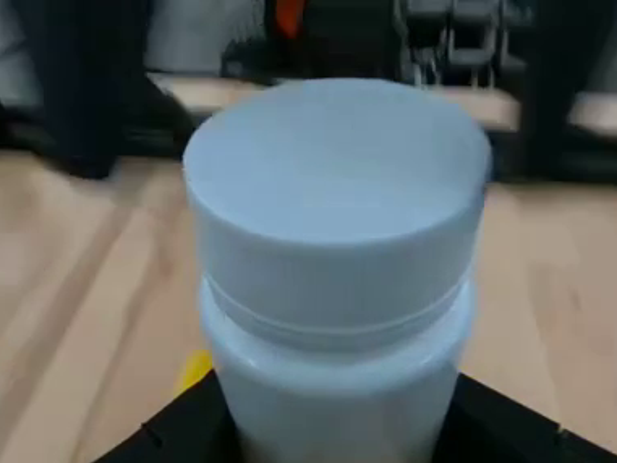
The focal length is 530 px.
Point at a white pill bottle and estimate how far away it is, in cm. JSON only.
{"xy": [336, 169], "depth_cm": 6.0}
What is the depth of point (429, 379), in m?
0.067
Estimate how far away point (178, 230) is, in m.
0.444
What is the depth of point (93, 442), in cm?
30.9
